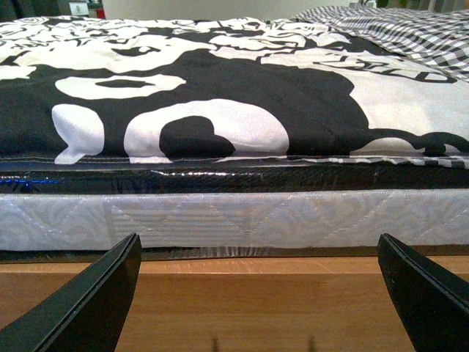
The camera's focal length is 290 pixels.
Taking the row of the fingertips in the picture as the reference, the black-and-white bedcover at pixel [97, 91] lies above it.
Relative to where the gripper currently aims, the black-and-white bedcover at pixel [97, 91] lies 13 centimeters left and 1 centimeter up.
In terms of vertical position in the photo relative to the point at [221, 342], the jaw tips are further up.
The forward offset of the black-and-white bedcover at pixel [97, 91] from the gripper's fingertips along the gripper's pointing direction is 18 centimeters.
